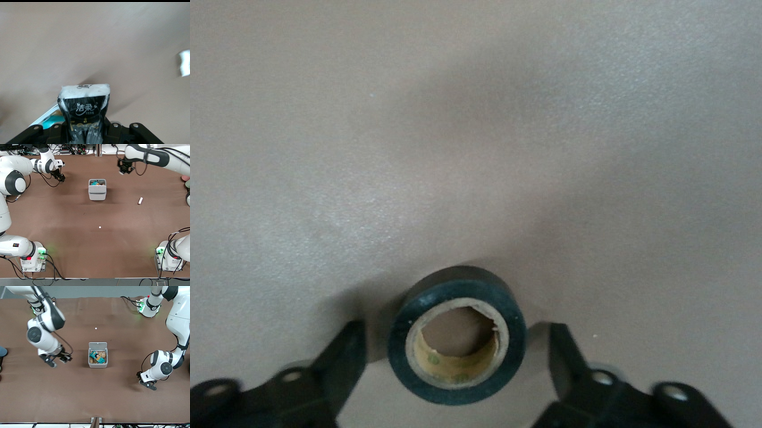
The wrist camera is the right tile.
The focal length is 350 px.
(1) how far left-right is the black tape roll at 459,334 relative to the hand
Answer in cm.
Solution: 0.2 cm right
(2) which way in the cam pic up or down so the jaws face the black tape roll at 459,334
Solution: up
